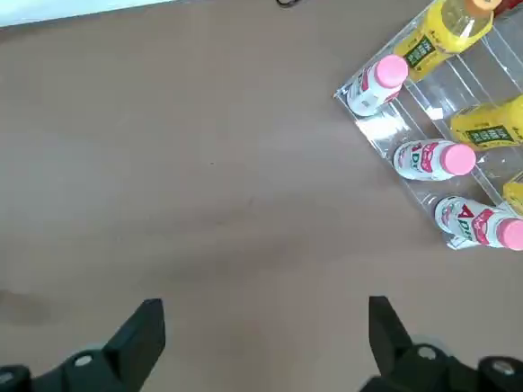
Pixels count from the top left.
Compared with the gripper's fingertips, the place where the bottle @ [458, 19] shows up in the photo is higher.
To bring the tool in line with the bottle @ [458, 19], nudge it right.
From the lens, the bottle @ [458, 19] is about 350 mm away.
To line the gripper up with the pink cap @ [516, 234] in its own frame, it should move 291 mm right and 47 mm down.
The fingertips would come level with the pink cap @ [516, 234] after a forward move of 271 mm.
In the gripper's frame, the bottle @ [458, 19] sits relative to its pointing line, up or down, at 192 mm up.
